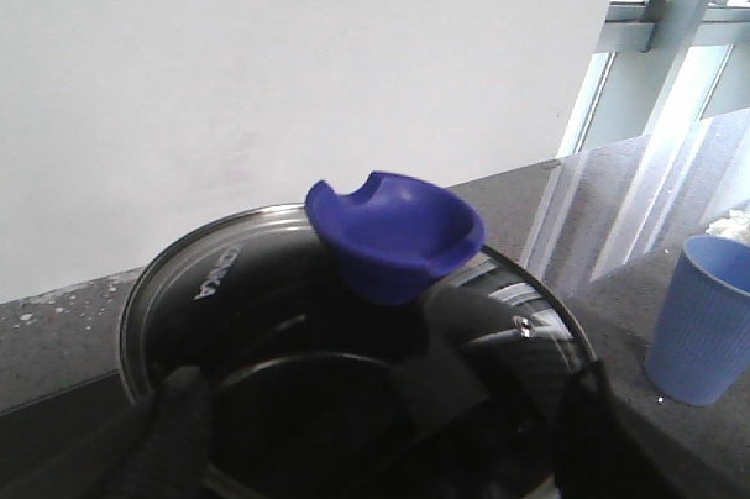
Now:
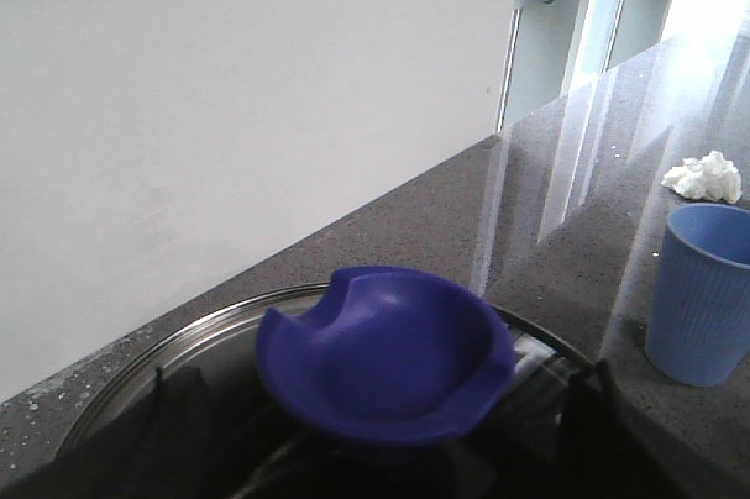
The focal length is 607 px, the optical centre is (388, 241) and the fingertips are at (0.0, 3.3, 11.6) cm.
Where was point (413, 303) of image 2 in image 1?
[422, 202]
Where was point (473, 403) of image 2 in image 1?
[443, 262]
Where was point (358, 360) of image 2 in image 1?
[375, 228]
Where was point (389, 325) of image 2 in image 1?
[402, 214]
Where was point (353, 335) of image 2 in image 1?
[376, 213]
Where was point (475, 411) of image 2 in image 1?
[442, 265]
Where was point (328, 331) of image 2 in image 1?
[359, 207]
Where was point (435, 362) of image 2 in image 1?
[427, 240]
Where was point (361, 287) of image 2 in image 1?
[389, 185]
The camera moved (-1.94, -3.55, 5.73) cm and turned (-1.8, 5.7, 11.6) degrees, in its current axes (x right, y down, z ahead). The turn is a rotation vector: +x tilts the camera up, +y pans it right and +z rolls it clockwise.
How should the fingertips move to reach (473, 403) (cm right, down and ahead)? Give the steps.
Same point in image 1: (443, 262)
Lens distortion: small
Without the rotation = (443, 262) rotated by (1.8, -5.7, -11.6) degrees = (384, 238)
Disparity in y = 238 - 403 = -165 px
Pixels from centre = 238 - 241 = -3 px
Depth = (focal length * move down - pixels from centre * move ahead) / disparity = (607 * (-3.55) - (-3) * 5.73) / (-165) = (-2154.85 - (-17.19)) / (-165) = -2137.66 / (-165) = 13.0 cm
Right of the camera = (x - centre x) * depth / focal length = (473 - 388) * 13.0 / 607 = 1.8 cm
Down from the camera = (y - centre y) * depth / focal length = (403 - 241) * 13.0 / 607 = 3.5 cm
Offset = (right, down, depth) - fingertips = (1.8, 3.5, 13.0) - (0.0, 3.3, 11.6) = (1.8, 0.2, 1.4) cm
Would the fingertips close on that exact spot? maybe
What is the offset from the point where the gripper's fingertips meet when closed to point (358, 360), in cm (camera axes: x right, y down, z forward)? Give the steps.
Same point in image 1: (375, 228)
Lens distortion: small
Without the rotation = (375, 228) rotated by (1.8, -5.7, -11.6) degrees = (310, 218)
Disparity in y = 218 - 360 = -142 px
Pixels from centre = 218 - 241 = -23 px
Depth = (focal length * move down - pixels from centre * move ahead) / disparity = (607 * (-3.55) - (-23) * 5.73) / (-142) = (-2154.85 - (-131.79)) / (-142) = -2023.06 / (-142) = 14.2 cm
Right of the camera = (x - centre x) * depth / focal length = (358 - 388) * 14.2 / 607 = -0.7 cm
Down from the camera = (y - centre y) * depth / focal length = (360 - 241) * 14.2 / 607 = 2.8 cm
Offset = (right, down, depth) - fingertips = (-0.7, 2.8, 14.2) - (0.0, 3.3, 11.6) = (-0.7, -0.5, 2.6) cm
Would the fingertips close on that exact spot? no
